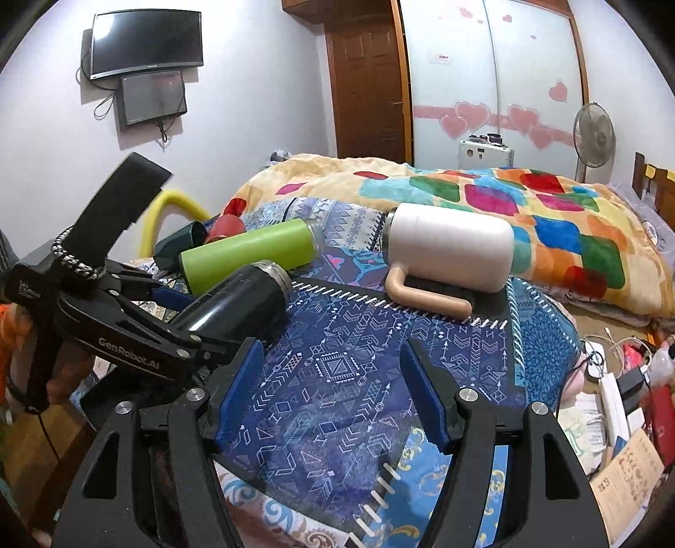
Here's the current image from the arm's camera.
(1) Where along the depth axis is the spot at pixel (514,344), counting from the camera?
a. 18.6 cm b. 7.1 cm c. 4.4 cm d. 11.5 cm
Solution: a.
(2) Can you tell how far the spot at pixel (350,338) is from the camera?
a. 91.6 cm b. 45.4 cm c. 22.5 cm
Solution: c.
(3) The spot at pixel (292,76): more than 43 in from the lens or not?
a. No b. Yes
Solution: b.
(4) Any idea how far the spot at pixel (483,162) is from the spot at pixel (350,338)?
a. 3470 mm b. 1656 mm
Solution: b.
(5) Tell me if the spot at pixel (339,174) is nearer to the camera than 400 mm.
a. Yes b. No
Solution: b.
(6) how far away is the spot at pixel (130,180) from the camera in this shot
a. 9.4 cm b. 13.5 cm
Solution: a.
